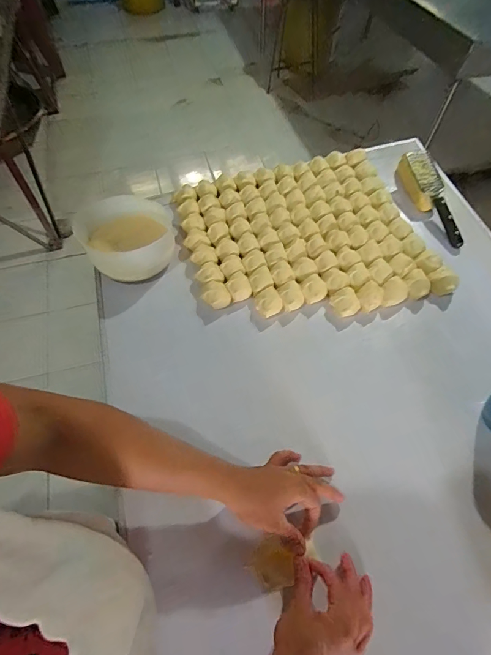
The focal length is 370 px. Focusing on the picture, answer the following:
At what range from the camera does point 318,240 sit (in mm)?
729

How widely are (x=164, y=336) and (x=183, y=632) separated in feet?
1.424

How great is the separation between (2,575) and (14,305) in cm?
177.7

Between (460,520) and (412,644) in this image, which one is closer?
(412,644)

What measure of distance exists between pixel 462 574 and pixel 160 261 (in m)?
0.673

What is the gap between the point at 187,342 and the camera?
689mm

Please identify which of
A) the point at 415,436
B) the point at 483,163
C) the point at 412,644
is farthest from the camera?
the point at 483,163

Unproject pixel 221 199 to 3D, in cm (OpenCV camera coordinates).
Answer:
(-5.2, -27.6, 80.1)

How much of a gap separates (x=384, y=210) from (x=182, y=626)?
77.9 centimetres

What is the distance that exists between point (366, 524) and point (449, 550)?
0.367 feet

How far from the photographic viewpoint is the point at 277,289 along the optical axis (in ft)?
2.249

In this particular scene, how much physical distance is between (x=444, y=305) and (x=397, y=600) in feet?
1.565

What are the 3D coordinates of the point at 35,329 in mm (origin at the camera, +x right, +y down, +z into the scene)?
(-971, 7, 1722)

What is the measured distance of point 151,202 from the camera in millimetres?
716

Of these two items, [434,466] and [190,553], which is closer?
[190,553]

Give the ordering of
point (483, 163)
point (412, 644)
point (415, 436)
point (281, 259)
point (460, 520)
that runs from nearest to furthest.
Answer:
point (412, 644) < point (460, 520) < point (415, 436) < point (281, 259) < point (483, 163)

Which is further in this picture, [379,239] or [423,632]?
[379,239]

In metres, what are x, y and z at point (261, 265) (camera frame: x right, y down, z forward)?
(0.030, -0.117, 0.708)

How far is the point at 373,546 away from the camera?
0.548 metres

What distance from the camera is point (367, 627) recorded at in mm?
432

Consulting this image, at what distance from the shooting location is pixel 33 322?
1.721 metres

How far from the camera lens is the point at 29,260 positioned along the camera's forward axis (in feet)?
6.220

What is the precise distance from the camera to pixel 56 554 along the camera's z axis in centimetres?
31.1
